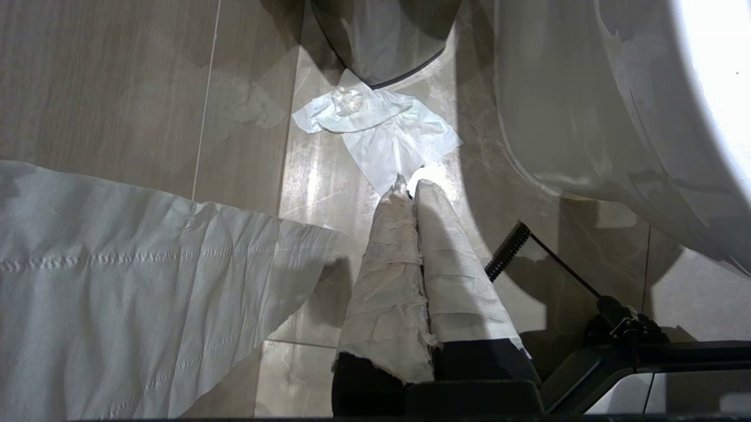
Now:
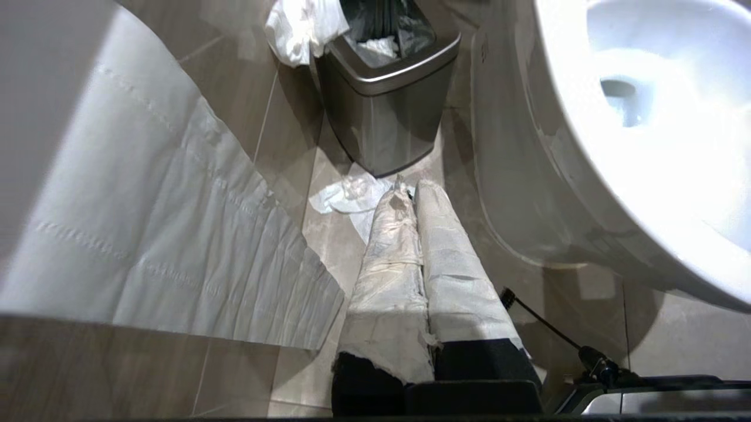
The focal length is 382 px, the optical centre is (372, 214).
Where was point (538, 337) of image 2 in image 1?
[549, 275]
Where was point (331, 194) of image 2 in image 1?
[319, 110]
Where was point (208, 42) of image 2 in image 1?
out of view
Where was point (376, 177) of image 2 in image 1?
[374, 87]
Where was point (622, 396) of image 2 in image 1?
[653, 376]
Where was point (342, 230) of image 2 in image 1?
[333, 152]
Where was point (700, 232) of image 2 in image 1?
out of view
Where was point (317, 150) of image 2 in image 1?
[299, 50]
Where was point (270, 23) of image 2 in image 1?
out of view
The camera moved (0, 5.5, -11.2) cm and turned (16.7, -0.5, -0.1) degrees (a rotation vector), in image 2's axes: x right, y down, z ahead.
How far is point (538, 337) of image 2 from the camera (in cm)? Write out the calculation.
Same point in image 1: (549, 275)
Lens distortion: small
Corrected for the turn = (549, 275) rotated by (-16.7, 0.5, 0.1) degrees = (570, 399)
Parallax in y = 399 - 337 = 62 px
Pixels from centre = 399 - 214 = 185 px
Depth = (focal length * move down - pixels from centre * move ahead) / parallax = (382 * 5.5 - 185 * (-11.2)) / 62 = (2101 - (-2072)) / 62 = 4173 / 62 = 67.3 cm
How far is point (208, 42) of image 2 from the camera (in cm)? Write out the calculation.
Same point in image 1: out of view, so can't triangulate
Estimated depth: about 36.2 cm
